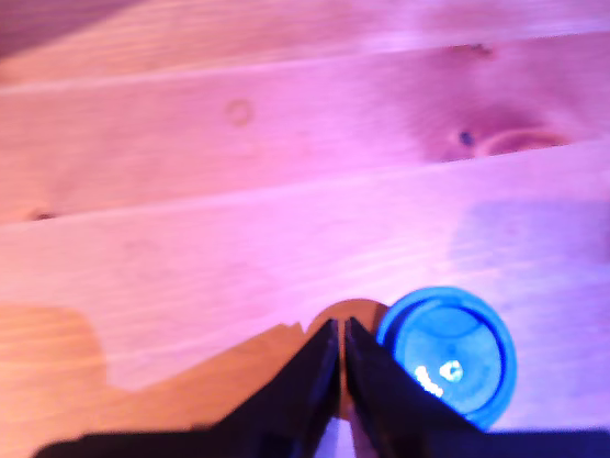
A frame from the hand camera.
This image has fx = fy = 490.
- Camera-to-blue capsule at (449,355) range?
- 13.9 cm.
- What's the z-distance of the spot at pixel (450,227) from the camera?
- 18.1 cm.
- Say the depth of the spot at pixel (313,180).
- 18.2 cm.
- What's the distance from my viewpoint to the spot at pixel (93,335)?
- 16.2 cm.
- Guess how far the spot at pixel (40,22) is from the lens.
- 18.9 cm.
- In this image, is the spot at pixel (70,81) over 40 cm away from the camera? (yes/no)
- No.
- Estimate how far from the lens the spot at pixel (193,326) is.
- 16.5 cm.
